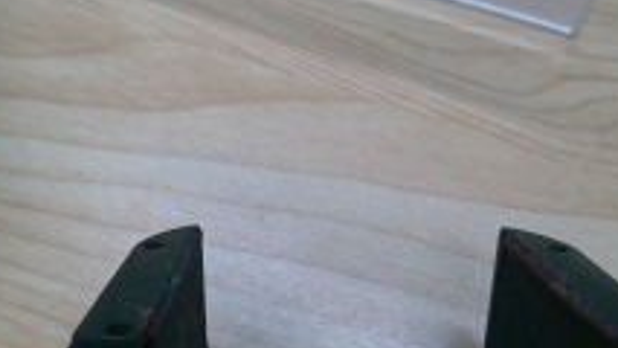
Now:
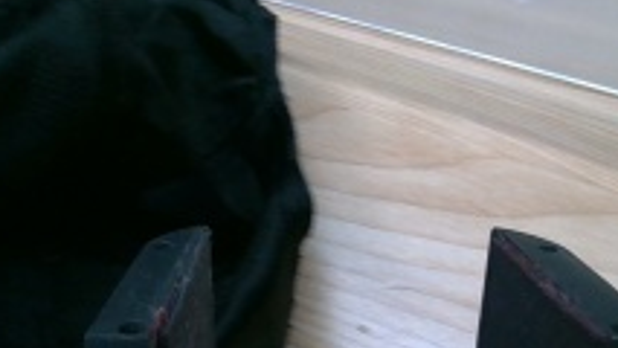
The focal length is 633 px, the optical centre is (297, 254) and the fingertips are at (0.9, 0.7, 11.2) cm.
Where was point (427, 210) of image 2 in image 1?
[66, 107]
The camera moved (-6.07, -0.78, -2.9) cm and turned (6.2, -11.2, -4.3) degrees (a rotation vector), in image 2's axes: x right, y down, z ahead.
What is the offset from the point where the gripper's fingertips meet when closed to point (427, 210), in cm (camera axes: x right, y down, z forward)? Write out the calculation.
Match in image 1: (66, 107)
Lens distortion: small
With the camera's turn undone = (66, 107) rotated by (-6.2, 11.2, 4.3) degrees = (210, 172)
Disparity in x = 210 - 427 = -217 px
Pixels from centre = 210 - 297 = -87 px
Depth = (focal length * move right - pixels from centre * move ahead) / disparity = (633 * (-6.07) - (-87) * (-2.9)) / (-217) = (-3842.31 - 252.3) / (-217) = -4094.61 / (-217) = 18.9 cm
Right of the camera = (x - centre x) * depth / focal length = (427 - 297) * 18.9 / 633 = 3.9 cm
Down from the camera = (y - centre y) * depth / focal length = (210 - 254) * 18.9 / 633 = -1.3 cm
Offset = (right, down, depth) - fingertips = (3.9, -1.3, 18.9) - (0.9, 0.7, 11.2) = (3.0, -2.0, 7.7) cm
Between the fingers? no
